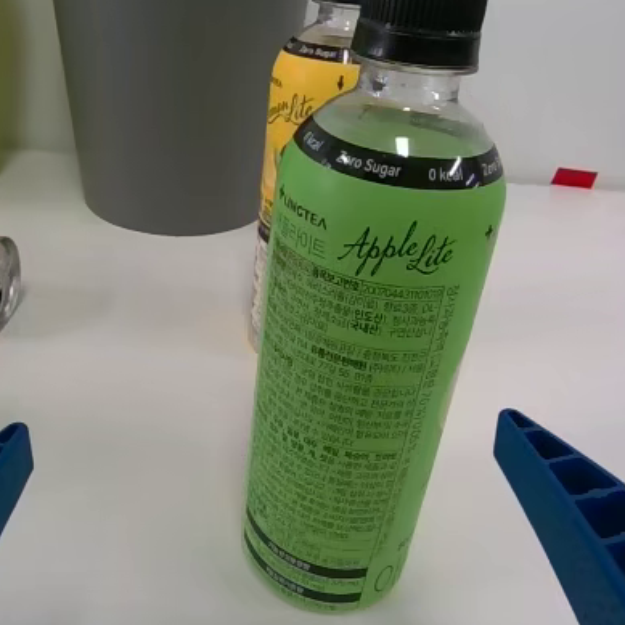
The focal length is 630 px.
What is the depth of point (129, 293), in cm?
39.5
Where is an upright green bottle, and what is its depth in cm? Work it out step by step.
Location: (371, 315)
Edges: (268, 270), (477, 305)
Size in the image = √((477 − 268)² + (305 − 270)²) = 212 px
True size ≈ 5.8 cm
Distance from the camera = focal length × true size ÷ size in the image = 630 × 5.8 ÷ 212 = 17.2 cm
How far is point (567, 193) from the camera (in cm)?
62.6
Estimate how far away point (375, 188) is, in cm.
14.8
